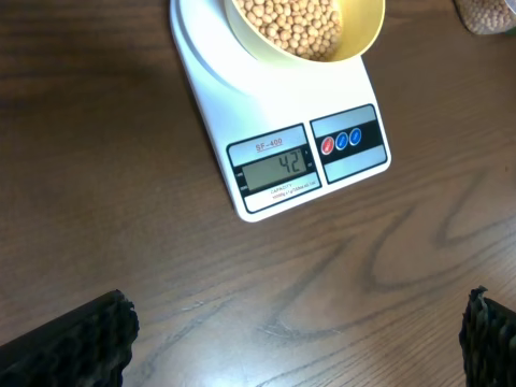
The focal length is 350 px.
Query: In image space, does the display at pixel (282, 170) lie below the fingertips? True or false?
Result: False.
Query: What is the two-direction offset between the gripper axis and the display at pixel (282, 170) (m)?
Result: 0.016 metres to the left, 0.034 metres down.
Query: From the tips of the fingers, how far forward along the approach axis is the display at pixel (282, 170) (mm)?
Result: 187 millimetres.
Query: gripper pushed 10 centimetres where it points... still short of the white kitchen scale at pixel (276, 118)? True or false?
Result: True.
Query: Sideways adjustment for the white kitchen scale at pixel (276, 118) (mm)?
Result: 20 millimetres to the left.
